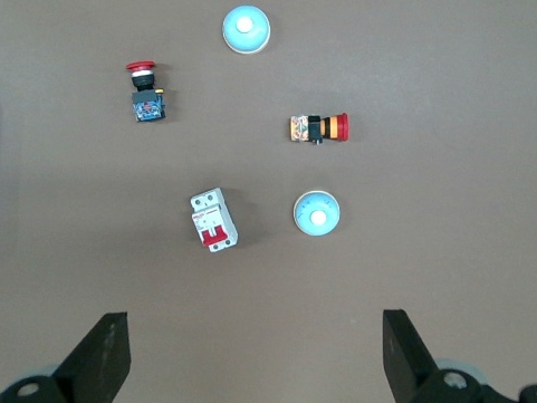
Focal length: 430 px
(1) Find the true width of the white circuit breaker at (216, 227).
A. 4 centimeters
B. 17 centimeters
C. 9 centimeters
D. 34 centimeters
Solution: A
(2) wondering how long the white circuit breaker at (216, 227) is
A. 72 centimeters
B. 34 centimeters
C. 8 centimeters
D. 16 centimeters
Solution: C
